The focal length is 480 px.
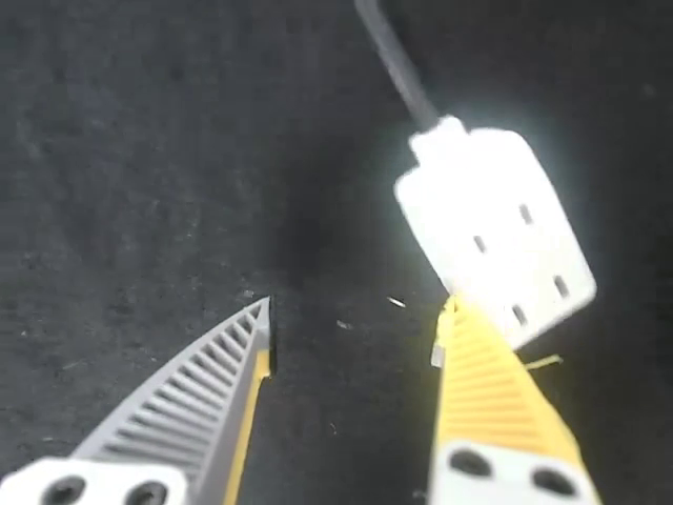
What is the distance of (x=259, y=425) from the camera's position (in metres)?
0.153

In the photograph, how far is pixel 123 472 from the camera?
7.0 cm

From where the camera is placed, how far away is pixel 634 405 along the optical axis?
0.155 meters

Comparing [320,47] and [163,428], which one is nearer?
[163,428]

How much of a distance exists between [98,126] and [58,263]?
0.131 feet

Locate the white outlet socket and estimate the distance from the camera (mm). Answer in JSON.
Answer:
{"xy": [494, 247], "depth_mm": 109}

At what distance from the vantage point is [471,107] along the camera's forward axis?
12.1 cm

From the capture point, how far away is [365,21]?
0.371 feet

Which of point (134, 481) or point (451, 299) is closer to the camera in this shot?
point (134, 481)

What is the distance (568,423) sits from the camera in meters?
0.157

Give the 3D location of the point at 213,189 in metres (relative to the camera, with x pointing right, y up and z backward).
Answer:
(-0.029, 0.015, -0.126)

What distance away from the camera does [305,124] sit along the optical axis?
0.121 meters

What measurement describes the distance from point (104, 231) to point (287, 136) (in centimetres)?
5.5

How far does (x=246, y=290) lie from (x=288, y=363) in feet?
0.089

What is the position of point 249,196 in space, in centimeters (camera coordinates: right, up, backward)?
(-2.0, 1.3, -12.6)

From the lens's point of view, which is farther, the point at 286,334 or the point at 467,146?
the point at 286,334

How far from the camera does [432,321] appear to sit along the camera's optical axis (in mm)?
142
